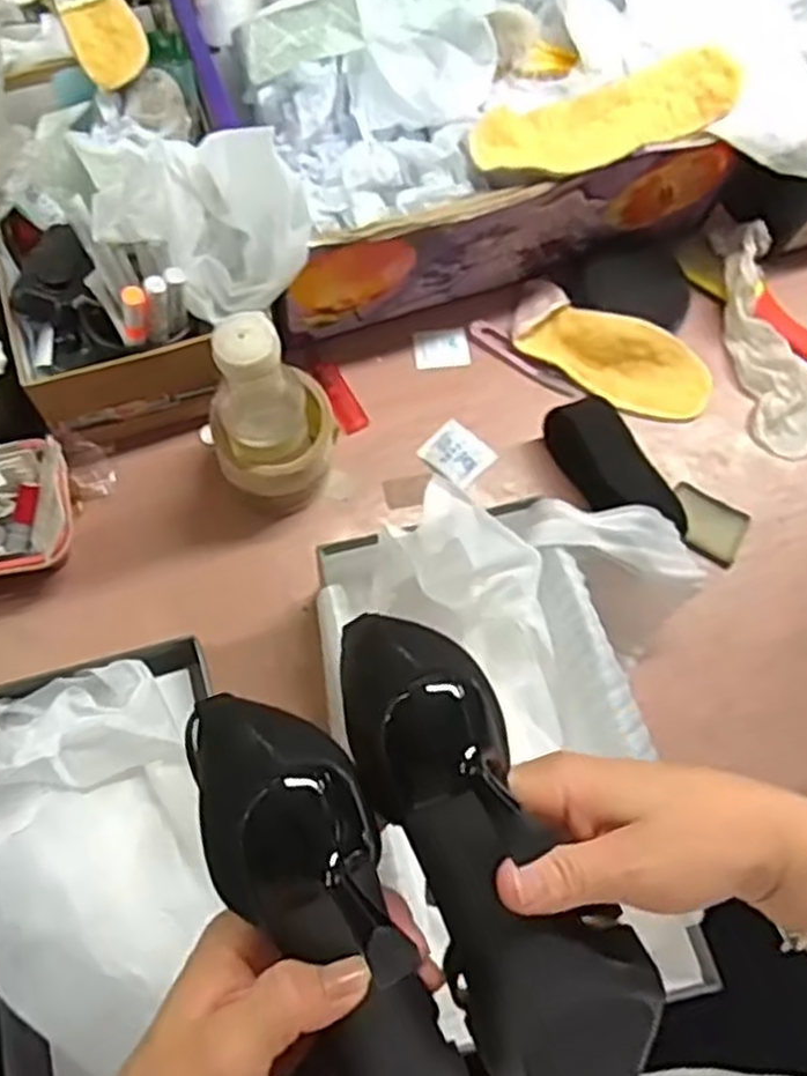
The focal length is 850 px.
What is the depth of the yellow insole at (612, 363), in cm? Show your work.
Edge pixels: (541, 321), (705, 410)
Actual span ≈ 15.3 cm
Span in the image = sqrt((705 - 541)^2 + (410 - 321)^2) = 187 px
Distance = focal length * actual span / span in the image = 850 * 15.3 / 187 = 69.5 cm
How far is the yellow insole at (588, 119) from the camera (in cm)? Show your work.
Edge pixels: (472, 161), (744, 78)
Actual span ≈ 20.4 cm
Span in the image = sqrt((744 - 472)^2 + (161 - 78)^2) = 284 px
Distance = focal length * actual span / span in the image = 850 * 20.4 / 284 = 61.1 cm
